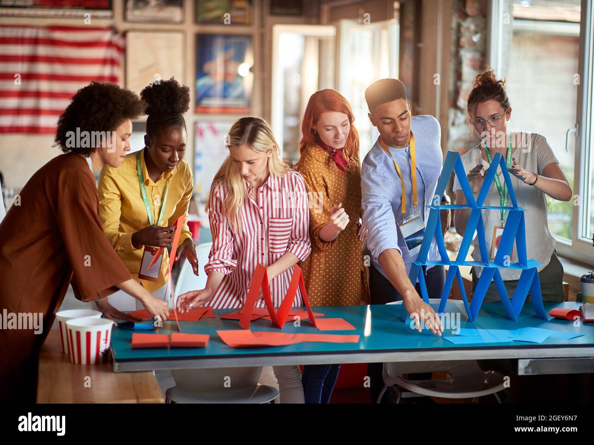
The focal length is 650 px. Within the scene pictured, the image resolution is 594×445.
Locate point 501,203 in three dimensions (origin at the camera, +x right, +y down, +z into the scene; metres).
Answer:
(0.79, -0.07, 2.50)

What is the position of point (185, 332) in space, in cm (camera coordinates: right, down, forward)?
(-35, 35, 208)

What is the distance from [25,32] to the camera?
6218 mm

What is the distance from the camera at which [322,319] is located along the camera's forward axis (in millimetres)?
2246

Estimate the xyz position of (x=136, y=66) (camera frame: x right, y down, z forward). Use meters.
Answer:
(-1.59, -1.54, 6.45)

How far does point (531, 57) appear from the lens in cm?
408

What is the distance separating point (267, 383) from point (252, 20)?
15.3 ft

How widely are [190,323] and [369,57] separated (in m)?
4.02

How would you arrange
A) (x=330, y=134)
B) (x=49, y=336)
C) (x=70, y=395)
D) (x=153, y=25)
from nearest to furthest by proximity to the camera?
(x=70, y=395) < (x=49, y=336) < (x=330, y=134) < (x=153, y=25)

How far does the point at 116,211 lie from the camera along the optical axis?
8.44ft

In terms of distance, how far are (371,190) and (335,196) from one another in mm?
193

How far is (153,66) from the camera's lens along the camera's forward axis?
649 centimetres

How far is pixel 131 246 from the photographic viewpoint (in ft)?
8.20

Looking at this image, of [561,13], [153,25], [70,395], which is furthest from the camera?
[153,25]

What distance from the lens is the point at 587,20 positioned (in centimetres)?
343

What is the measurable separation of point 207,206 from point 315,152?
49 centimetres

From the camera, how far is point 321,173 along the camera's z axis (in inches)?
102

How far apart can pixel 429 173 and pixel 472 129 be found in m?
0.29

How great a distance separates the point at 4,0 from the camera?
620 centimetres

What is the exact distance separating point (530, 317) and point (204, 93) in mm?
4974

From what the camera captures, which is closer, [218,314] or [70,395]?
[70,395]

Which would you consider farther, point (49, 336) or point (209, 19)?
point (209, 19)

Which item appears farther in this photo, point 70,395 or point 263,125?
point 263,125
